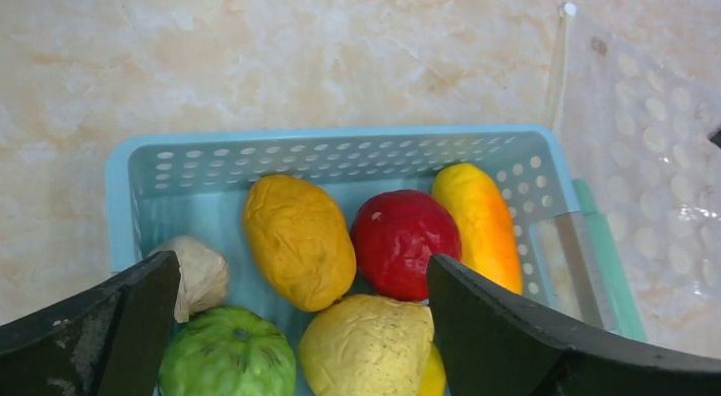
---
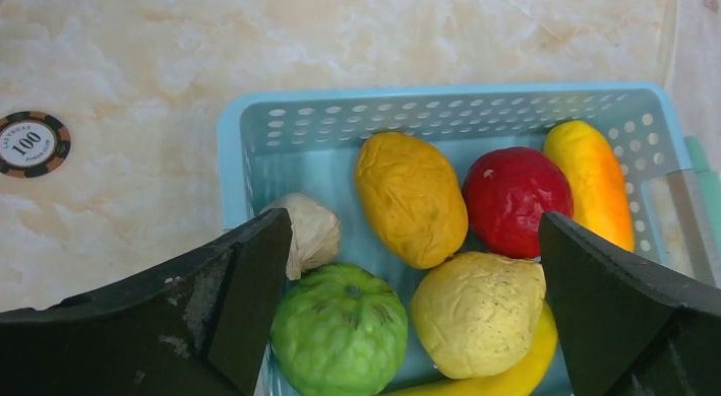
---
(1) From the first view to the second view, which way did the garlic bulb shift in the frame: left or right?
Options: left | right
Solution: right
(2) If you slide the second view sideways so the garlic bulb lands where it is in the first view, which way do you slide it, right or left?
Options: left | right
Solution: left
